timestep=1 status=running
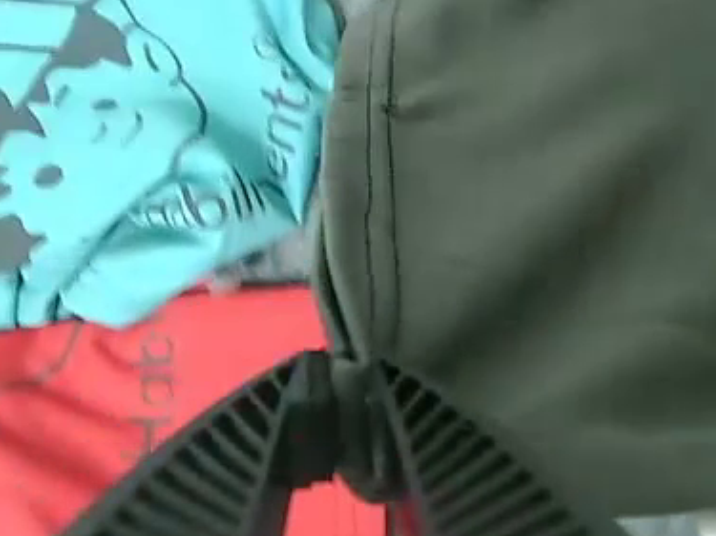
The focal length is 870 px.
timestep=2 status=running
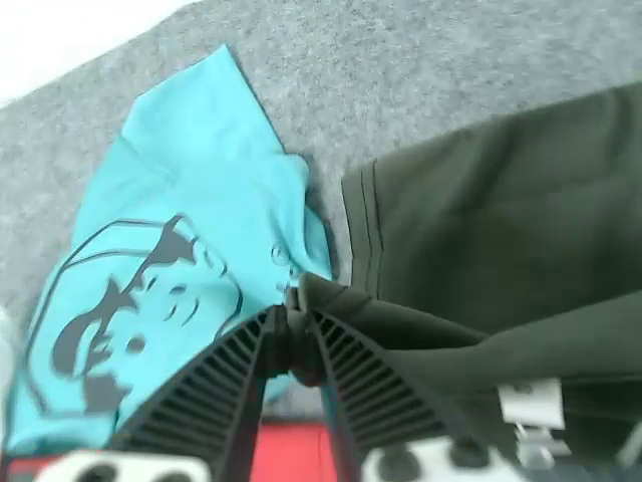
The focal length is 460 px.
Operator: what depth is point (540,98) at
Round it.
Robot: 25 cm or so.
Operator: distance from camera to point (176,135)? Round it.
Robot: 29 cm, roughly.
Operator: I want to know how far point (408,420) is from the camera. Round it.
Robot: Estimated at 9 cm.
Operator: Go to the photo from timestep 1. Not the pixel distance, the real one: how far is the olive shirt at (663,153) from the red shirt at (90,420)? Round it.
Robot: Around 20 cm.
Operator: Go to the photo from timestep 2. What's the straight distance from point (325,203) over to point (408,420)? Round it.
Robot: Close to 19 cm.
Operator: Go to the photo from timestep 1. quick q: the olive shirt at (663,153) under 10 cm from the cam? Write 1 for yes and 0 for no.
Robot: 0
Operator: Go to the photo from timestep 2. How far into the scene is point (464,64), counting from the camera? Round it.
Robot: Estimated at 26 cm.
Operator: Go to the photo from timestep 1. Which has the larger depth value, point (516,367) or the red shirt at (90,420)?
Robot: The red shirt at (90,420), I'd say.
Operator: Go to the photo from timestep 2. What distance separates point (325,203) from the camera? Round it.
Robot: 26 cm, roughly.
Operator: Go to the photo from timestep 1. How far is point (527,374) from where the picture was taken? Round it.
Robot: Roughly 24 cm from the viewpoint.
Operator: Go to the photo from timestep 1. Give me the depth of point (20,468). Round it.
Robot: Approximately 29 cm.
